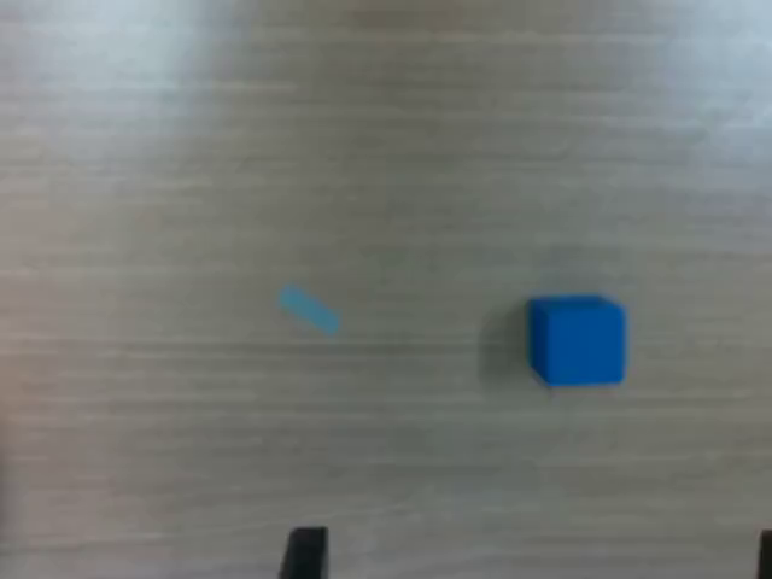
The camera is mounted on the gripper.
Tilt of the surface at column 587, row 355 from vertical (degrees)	89
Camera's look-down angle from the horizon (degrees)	80
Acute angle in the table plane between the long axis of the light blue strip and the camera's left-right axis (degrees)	33
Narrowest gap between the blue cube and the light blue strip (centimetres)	6.7
